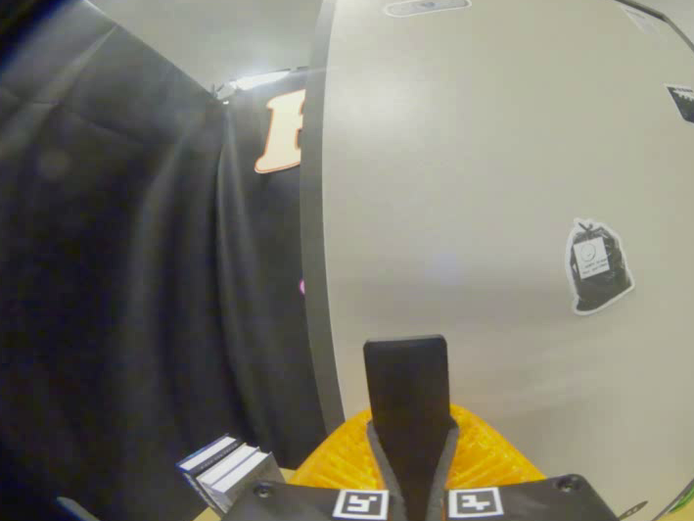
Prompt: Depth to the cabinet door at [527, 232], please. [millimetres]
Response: 136

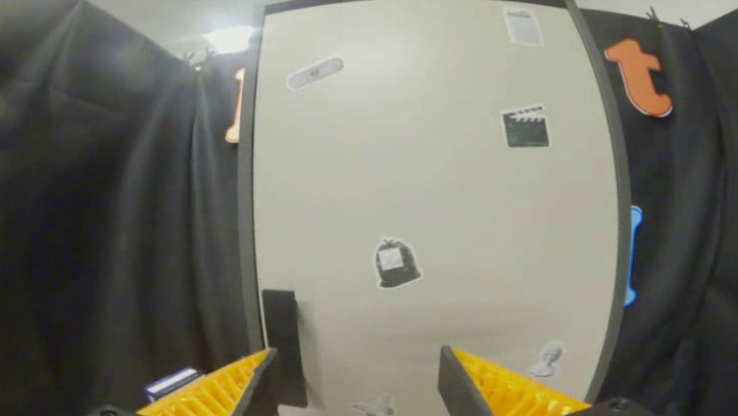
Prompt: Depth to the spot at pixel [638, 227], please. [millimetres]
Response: 719

